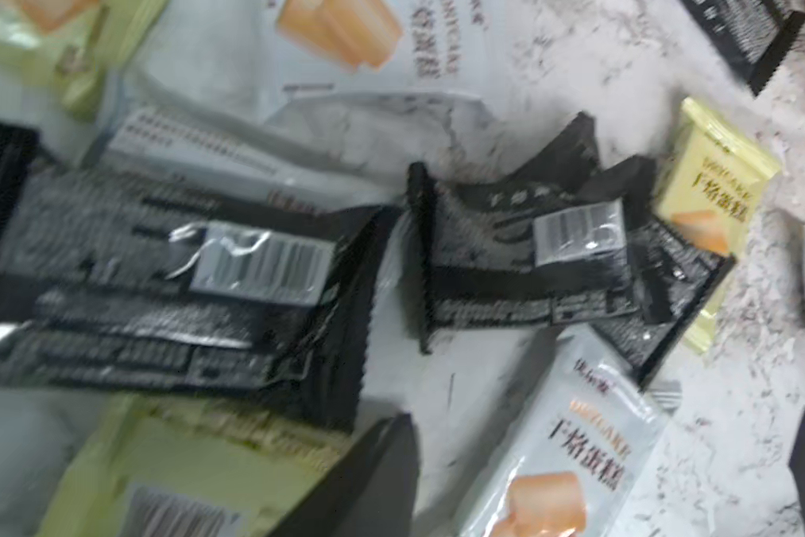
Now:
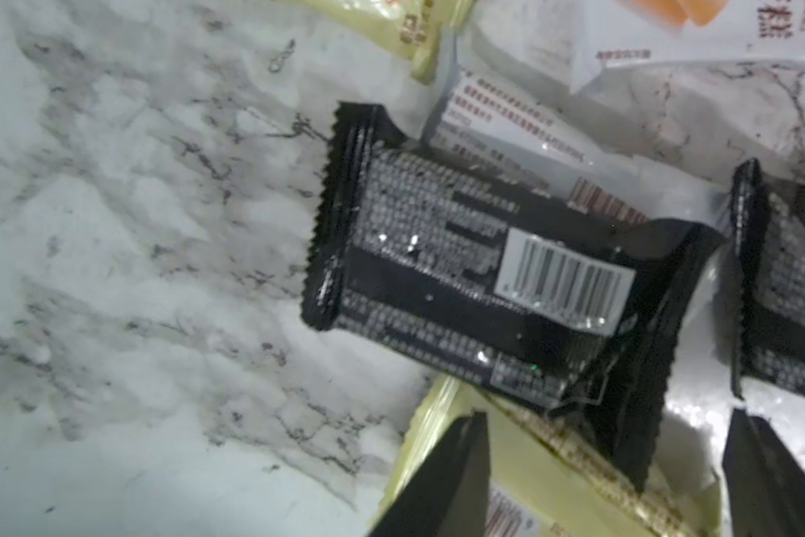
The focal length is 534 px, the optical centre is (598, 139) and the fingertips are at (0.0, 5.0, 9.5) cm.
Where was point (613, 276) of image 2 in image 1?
[315, 251]
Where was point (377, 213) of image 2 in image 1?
[36, 230]
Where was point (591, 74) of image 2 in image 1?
[276, 106]
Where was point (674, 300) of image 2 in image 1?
[367, 271]
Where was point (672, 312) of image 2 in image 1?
[366, 282]
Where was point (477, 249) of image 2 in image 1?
[171, 249]
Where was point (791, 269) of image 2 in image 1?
[455, 228]
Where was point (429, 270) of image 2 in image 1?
[108, 279]
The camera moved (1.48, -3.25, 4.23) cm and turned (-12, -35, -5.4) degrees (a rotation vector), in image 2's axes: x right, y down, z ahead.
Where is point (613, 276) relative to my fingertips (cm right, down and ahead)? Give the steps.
Same point in image 1: (315, 251)
Lens distortion: small
Without the rotation = (315, 251) rotated by (12, 35, 5.4) degrees = (664, 119)
Shift in y = 119 − 276 = -157 px
Pixels from centre = 119 − 139 = -20 px
Depth = (focal length × move down − pixels from centre × move ahead) ÷ shift = (534 × (-3.25) − (-20) × 4.23) ÷ (-157) = (-1735.5 − (-84.6)) ÷ (-157) = -1650.9 ÷ (-157) = 10.5 cm
Right of the camera ≈ 0.3 cm
Down from the camera ≈ 2.5 cm
From the fingertips = (right, down, depth) − fingertips = (0.3, 2.5, 10.5) − (0.0, 5.0, 9.5) = (0.3, -2.5, 1.0) cm
Is that point where the fingertips would close? no
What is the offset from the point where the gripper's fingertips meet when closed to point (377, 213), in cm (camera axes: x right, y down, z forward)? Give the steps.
Same point in image 1: (36, 230)
Lens distortion: small
Without the rotation = (36, 230) rotated by (12, 35, 5.4) degrees = (491, 80)
Shift in y = 80 − 213 = -133 px
Pixels from centre = 80 − 139 = -59 px
Depth = (focal length × move down − pixels from centre × move ahead) ÷ shift = (534 × (-3.25) − (-59) × 4.23) ÷ (-133) = (-1735.5 − (-249.57)) ÷ (-133) = -1485.93 ÷ (-133) = 11.2 cm
Right of the camera = (x − centre x) × depth ÷ focal length = (377 − 598) × 11.2 ÷ 534 = -4.6 cm
Down from the camera = (y − centre y) × depth ÷ focal length = (213 − 139) × 11.2 ÷ 534 = 1.6 cm
From the fingertips = (right, down, depth) − fingertips = (-4.6, 1.6, 11.2) − (0.0, 5.0, 9.5) = (-4.6, -3.4, 1.7) cm
Is that point where the fingertips would close? no
